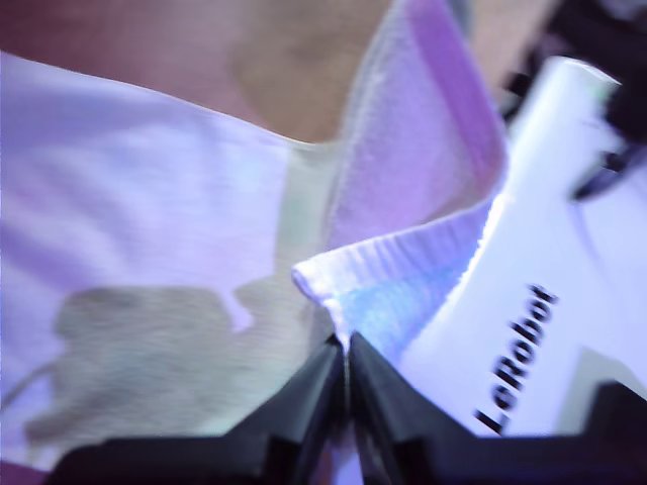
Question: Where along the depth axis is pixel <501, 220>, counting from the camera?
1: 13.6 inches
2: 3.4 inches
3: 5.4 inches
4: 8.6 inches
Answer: 1

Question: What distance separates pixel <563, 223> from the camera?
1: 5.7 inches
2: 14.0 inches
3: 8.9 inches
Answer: 2

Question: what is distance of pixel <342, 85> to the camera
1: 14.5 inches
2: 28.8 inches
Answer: 1

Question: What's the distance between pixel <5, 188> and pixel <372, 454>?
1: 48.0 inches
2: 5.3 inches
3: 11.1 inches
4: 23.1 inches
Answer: 3

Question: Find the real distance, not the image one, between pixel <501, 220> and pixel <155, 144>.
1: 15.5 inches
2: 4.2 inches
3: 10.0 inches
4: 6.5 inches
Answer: 3

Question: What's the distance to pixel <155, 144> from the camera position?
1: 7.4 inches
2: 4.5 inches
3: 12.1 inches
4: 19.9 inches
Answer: 3

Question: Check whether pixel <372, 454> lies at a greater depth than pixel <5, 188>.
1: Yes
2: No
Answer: 2

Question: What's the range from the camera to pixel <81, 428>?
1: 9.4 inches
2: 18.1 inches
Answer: 1

